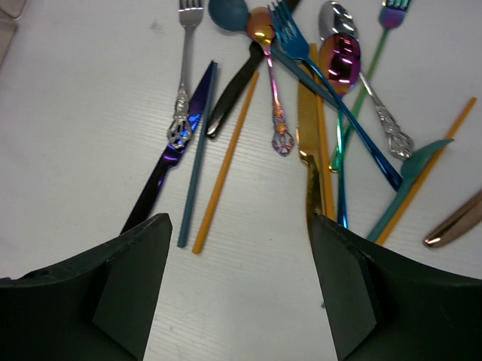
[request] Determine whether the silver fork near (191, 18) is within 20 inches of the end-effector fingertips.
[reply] Yep.
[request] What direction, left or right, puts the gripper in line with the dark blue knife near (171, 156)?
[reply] Left.
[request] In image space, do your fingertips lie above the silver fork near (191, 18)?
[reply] Nope.
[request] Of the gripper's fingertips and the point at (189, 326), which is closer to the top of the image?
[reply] The gripper's fingertips.
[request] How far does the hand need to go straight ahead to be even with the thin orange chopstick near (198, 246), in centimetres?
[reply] 4.9 centimetres.
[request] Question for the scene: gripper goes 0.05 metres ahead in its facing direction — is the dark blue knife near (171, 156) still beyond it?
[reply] Yep.
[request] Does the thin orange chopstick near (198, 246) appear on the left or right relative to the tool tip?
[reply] Left.
